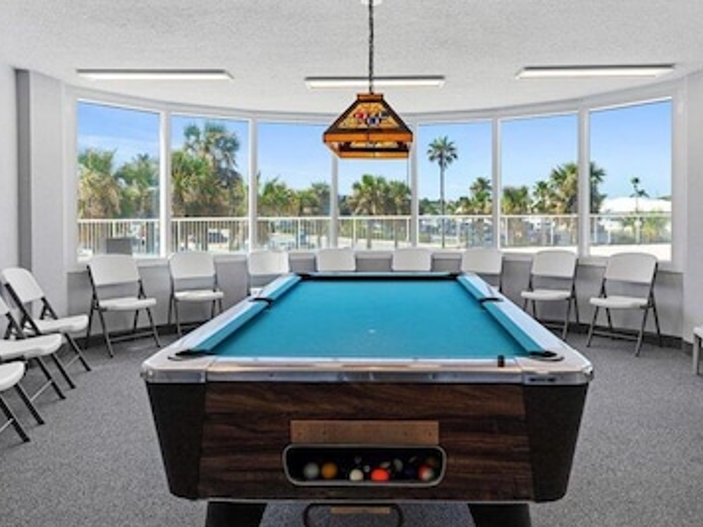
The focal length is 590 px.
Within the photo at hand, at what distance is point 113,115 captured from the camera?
6509 millimetres

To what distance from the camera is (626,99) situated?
19.9 feet

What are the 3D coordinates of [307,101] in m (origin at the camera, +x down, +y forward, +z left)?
(-1.89, 6.66, 0.51)

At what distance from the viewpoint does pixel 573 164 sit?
22.9 ft

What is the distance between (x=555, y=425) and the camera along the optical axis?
188cm

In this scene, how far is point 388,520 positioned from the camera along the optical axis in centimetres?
267

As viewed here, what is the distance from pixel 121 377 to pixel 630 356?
443 centimetres

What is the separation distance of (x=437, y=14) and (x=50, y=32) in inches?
106

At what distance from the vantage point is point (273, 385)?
6.34 ft

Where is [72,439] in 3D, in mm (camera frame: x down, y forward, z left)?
(1015, 3661, 1642)

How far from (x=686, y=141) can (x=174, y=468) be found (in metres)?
5.41

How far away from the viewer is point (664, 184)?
602 cm

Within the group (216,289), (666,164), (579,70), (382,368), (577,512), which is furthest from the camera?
(216,289)

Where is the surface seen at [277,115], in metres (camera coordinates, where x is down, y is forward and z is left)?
(-1.94, 7.48, 0.95)

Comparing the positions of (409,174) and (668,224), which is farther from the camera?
(409,174)

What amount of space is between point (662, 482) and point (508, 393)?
5.39 feet

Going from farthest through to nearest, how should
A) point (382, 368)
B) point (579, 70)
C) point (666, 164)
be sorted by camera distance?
point (666, 164)
point (579, 70)
point (382, 368)

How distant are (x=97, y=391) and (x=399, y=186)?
472 cm

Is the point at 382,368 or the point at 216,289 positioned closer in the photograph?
the point at 382,368

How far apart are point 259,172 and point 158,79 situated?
235cm

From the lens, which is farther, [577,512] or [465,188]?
[465,188]

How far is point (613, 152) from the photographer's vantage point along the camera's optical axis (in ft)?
21.5

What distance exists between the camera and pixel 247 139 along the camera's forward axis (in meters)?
7.50
